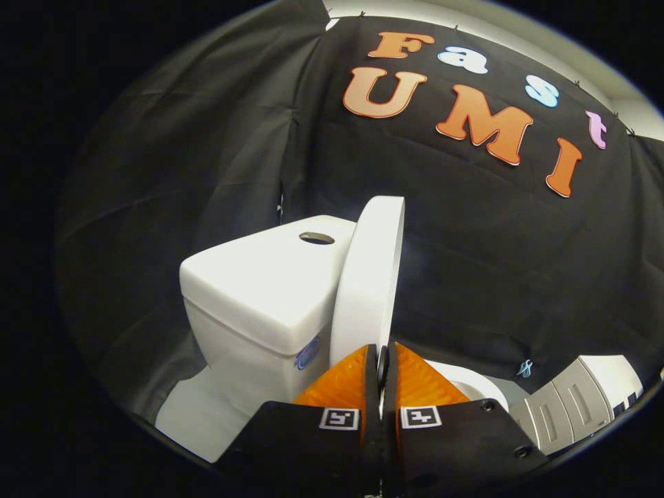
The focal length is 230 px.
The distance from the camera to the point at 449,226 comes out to 84.2 cm.
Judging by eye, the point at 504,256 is 77.5 cm from the camera.
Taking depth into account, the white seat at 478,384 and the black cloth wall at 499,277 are 60.1 cm apart.
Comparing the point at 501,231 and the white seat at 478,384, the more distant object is the point at 501,231.
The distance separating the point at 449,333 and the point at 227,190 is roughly 129.9 cm.
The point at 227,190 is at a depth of 86.7 cm.
